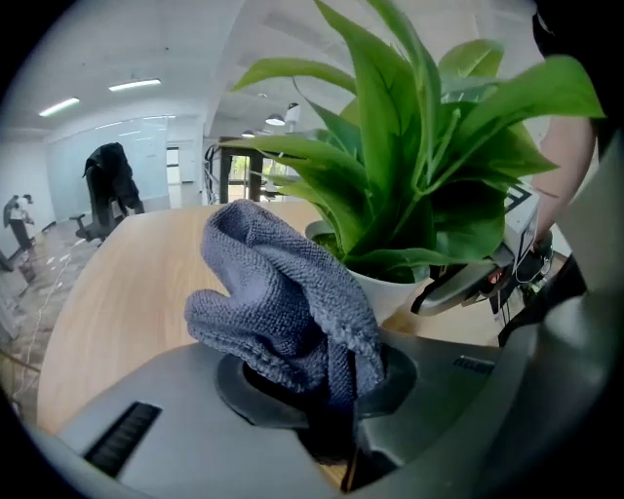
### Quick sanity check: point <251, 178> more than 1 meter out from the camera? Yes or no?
no

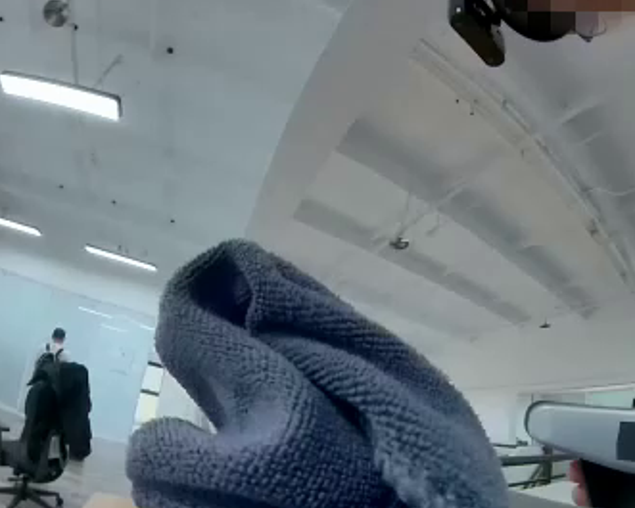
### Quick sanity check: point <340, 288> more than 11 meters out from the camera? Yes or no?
no

